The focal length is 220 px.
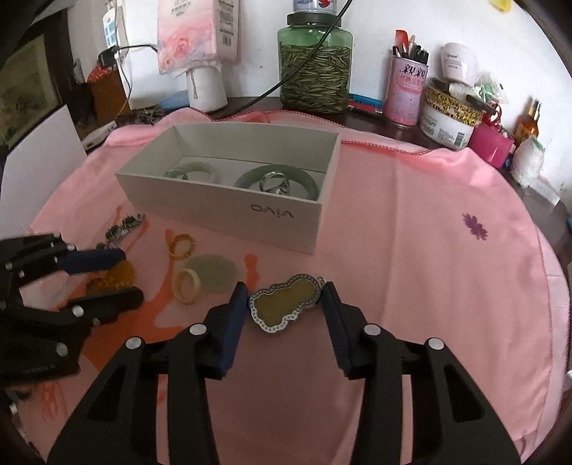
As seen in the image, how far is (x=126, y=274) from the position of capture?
0.434 feet

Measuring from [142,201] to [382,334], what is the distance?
0.205m

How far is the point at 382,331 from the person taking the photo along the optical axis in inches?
2.96

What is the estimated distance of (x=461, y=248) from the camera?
0.140 m

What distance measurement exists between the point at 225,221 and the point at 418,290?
14.0 cm

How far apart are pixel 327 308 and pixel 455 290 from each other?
10.3 centimetres

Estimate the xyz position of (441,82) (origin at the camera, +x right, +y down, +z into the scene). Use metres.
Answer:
(0.250, -0.241, 0.217)

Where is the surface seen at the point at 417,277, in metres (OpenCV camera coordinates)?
(0.091, 0.030, 0.129)

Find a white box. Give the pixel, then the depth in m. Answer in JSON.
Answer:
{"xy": [228, 210], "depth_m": 0.138}

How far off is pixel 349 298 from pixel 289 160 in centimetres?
13.7

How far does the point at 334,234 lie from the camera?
156 mm

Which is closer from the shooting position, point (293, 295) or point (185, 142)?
point (293, 295)

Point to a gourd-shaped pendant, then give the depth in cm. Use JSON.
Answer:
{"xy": [282, 307], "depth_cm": 11.7}

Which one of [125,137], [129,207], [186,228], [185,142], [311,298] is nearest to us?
[311,298]

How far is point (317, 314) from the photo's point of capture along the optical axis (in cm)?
12.0

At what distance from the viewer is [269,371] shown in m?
0.100

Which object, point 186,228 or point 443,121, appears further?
point 443,121

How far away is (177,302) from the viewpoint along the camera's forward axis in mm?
126

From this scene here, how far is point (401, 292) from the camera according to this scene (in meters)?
0.123
